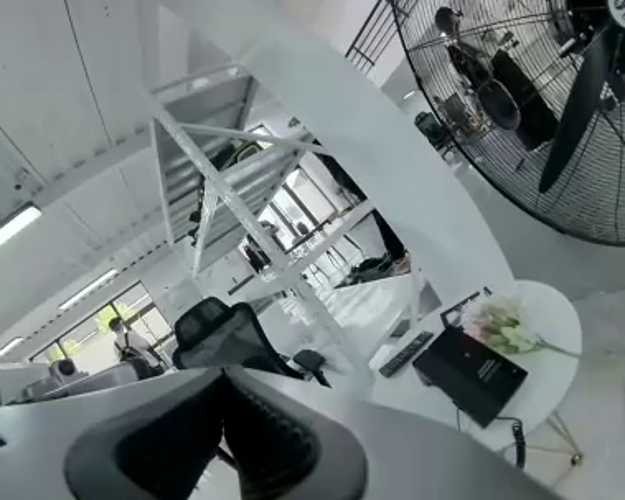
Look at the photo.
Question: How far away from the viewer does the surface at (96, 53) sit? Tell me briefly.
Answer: Somewhere near 39 in.

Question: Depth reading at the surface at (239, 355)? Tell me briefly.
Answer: 49 in from the camera.

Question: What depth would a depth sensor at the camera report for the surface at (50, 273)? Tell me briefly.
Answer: 90 in or so.

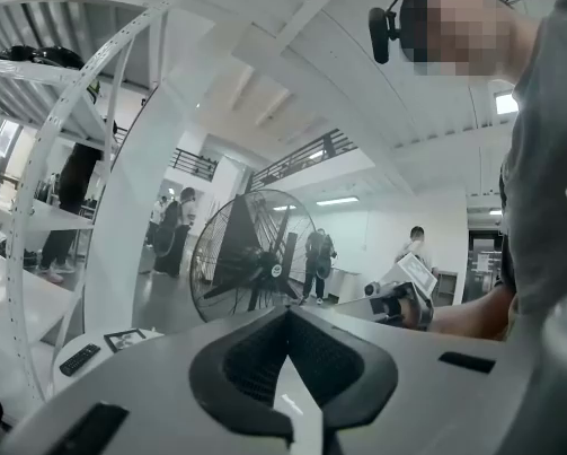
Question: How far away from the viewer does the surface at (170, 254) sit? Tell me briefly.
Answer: Somewhere near 95 in.

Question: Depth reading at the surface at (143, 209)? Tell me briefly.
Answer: 29 in from the camera.

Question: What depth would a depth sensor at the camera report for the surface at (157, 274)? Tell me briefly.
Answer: 93 in or so.

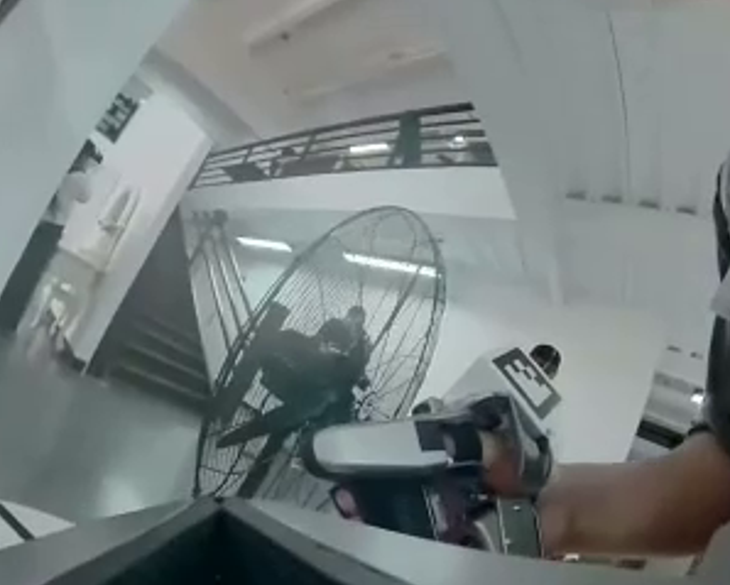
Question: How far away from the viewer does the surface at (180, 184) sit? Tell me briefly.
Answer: Somewhere near 93 in.

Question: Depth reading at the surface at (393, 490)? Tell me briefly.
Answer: 9 in from the camera.

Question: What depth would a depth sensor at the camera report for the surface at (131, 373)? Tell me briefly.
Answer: 91 in or so.

